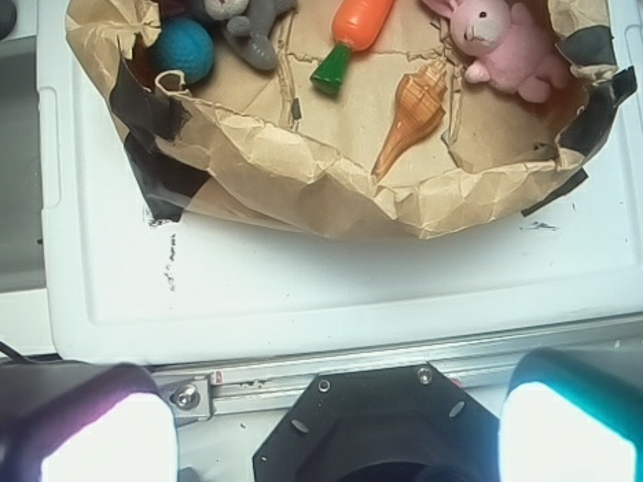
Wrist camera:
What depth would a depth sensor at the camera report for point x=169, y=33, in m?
0.261
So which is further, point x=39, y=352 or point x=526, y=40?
point x=39, y=352
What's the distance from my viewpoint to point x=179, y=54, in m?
0.263
